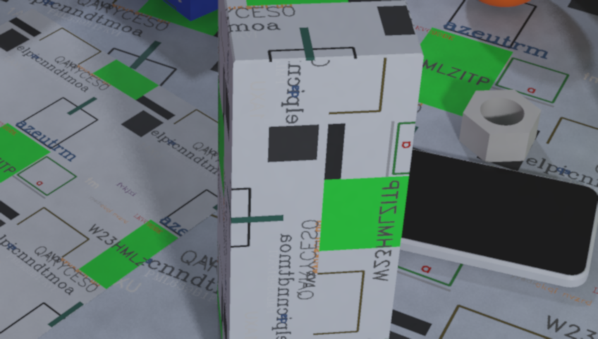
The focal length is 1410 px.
From the camera, how far is the nut near <499, 126> (centimetres)? Tell me briefly. Depth: 77.3 cm.
distance camera the spot at <46, 163>
Answer in centimetres. Tell me briefly. Around 76.4 cm.
is the phone near <499, 219> closer than 200 cm to the camera
(Y/N) Y
I want to know how far the spot at <40, 331> is from the camera. Answer in centimetres. Tell me briefly. 67.3 cm or so.
For this image, is the camera closer to the spot at <245, 296> or not, when compared with the spot at <211, 4>? (Y/N) Y
How far away does the spot at <160, 164> sit from the point where this was shot (centimetres)? Tell me briefly. Estimated at 76.7 cm.
Would you say the spot at <116, 188> lies more than 40 cm from where the camera is? (Y/N) Y
